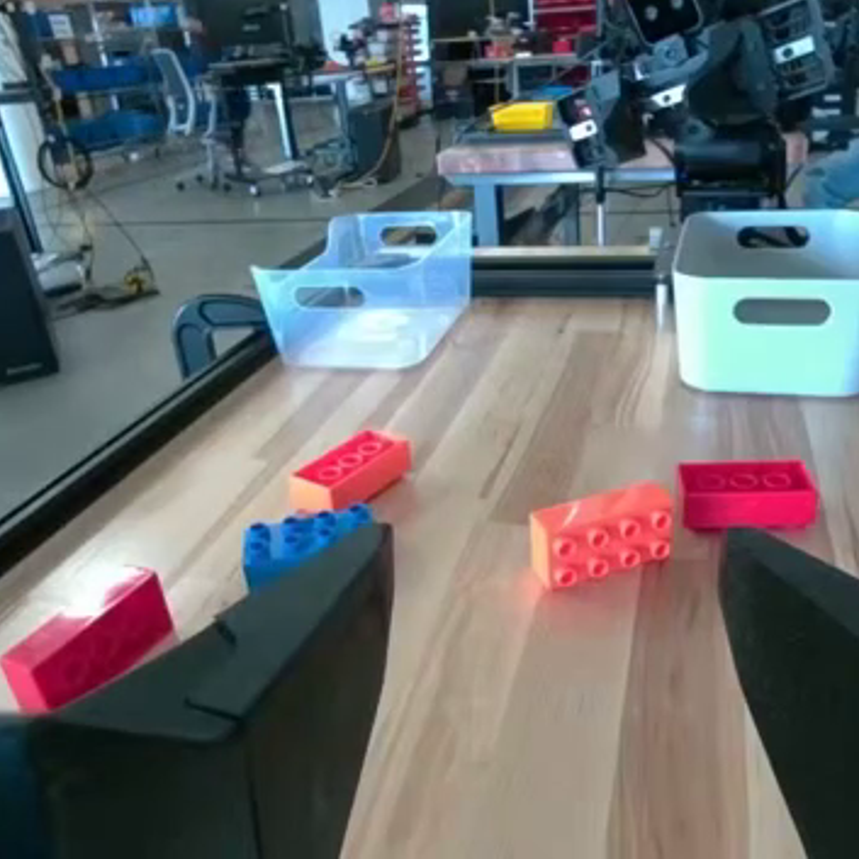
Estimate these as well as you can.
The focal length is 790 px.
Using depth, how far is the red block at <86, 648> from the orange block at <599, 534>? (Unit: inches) 9
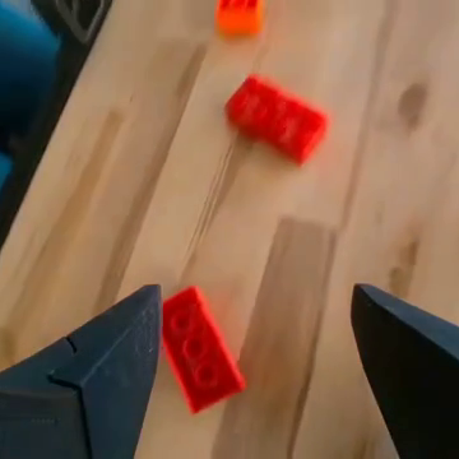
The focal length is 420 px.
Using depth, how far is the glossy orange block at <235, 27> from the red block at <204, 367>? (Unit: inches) 10
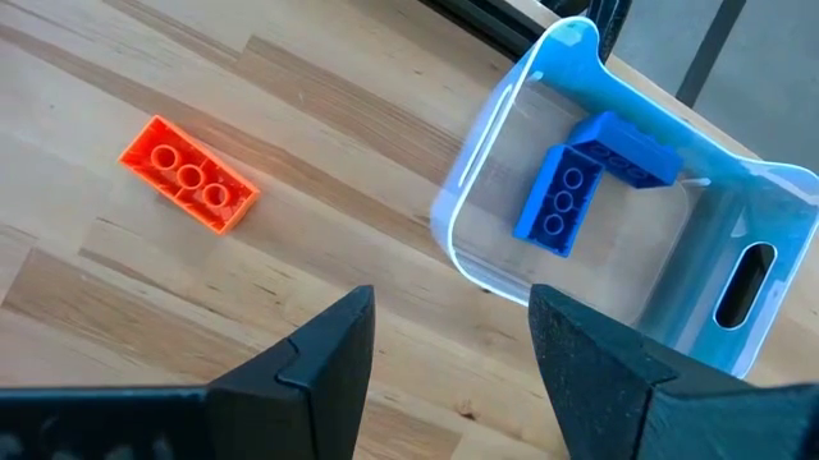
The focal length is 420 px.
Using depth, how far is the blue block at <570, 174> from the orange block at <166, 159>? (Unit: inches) 9
